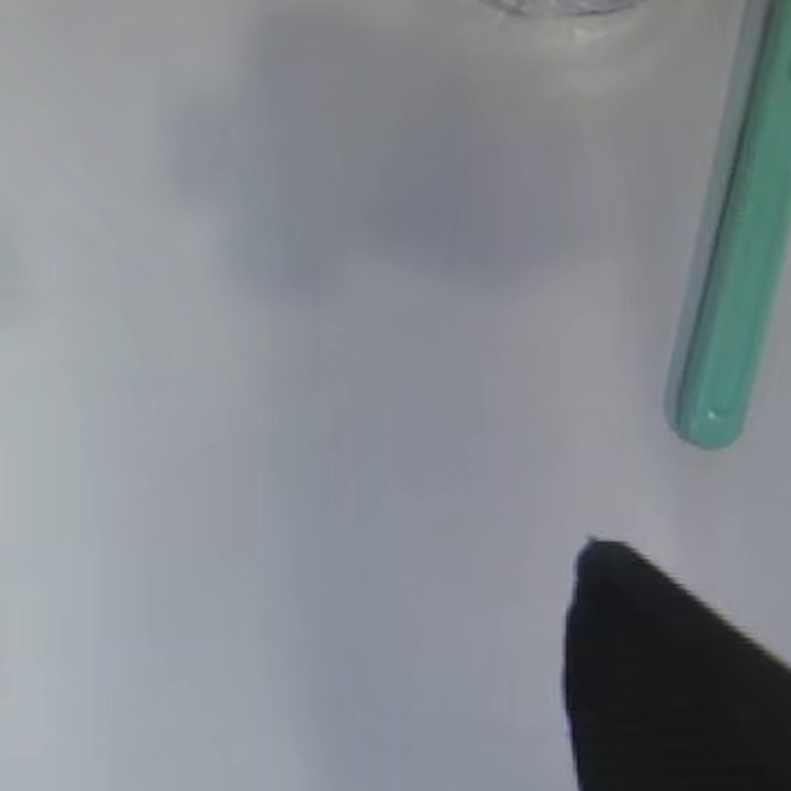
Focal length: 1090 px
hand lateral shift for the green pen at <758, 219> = 4.7 in right
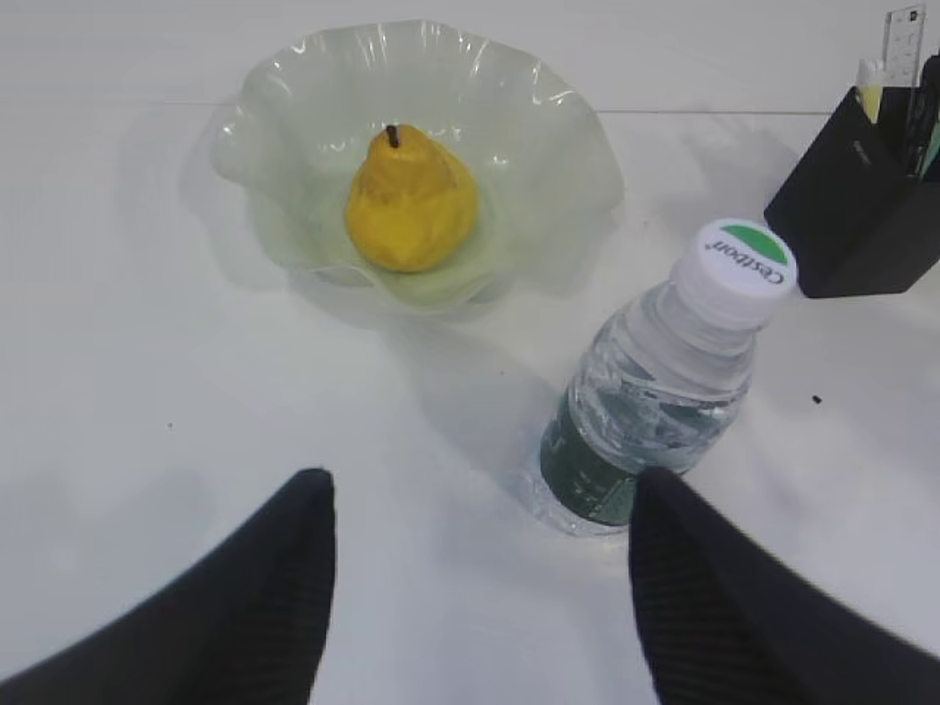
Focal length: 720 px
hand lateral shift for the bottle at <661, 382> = 2.4 in right
